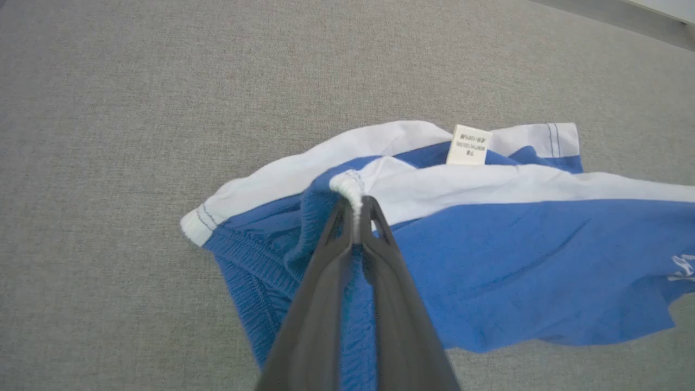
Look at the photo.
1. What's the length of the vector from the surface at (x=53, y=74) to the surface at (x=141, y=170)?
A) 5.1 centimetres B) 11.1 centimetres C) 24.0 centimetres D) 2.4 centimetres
B
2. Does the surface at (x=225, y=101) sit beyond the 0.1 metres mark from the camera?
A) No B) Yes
B
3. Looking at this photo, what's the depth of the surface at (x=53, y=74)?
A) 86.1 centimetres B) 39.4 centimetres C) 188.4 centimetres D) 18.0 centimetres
D
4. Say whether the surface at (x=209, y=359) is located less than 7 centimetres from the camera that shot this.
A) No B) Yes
A
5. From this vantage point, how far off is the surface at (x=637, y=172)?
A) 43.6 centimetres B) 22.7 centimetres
B
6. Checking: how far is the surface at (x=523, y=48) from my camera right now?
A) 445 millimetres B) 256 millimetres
B
